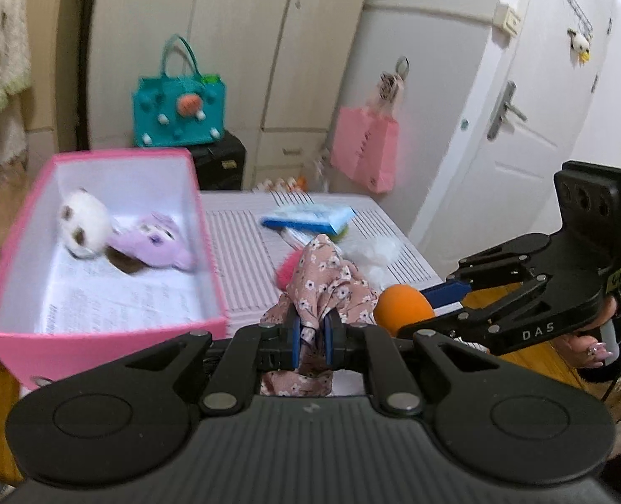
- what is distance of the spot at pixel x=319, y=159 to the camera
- About 1433 mm.
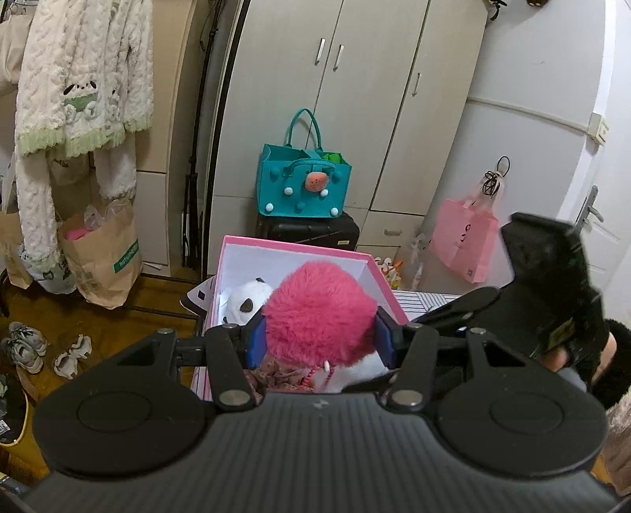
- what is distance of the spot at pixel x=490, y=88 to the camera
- About 1031 mm.
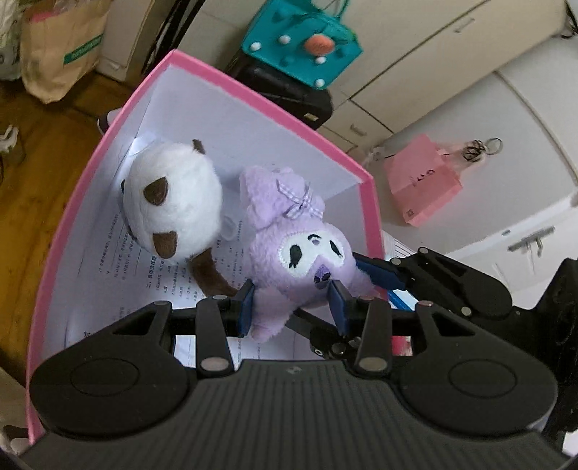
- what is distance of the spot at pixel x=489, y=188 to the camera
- About 791 mm.
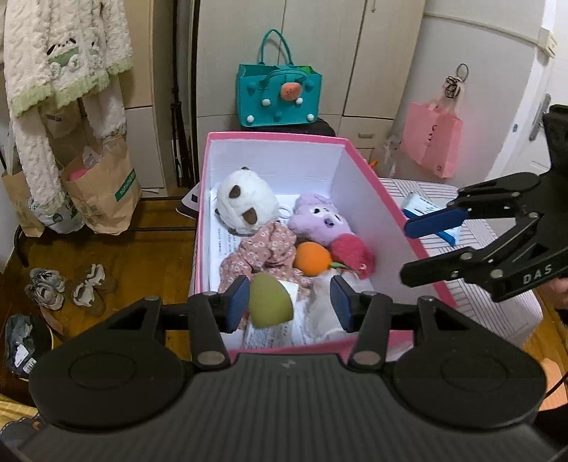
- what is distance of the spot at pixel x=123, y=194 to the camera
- About 918 mm.
